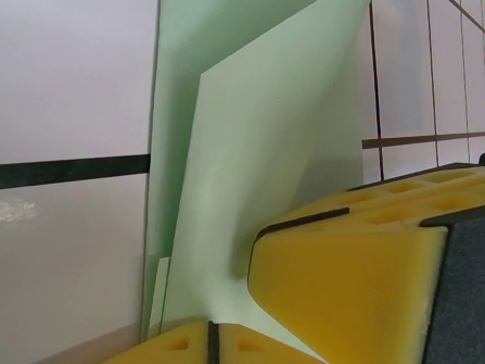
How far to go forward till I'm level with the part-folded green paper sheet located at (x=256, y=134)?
about 3.9 cm
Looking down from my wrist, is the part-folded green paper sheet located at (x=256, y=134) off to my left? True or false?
false
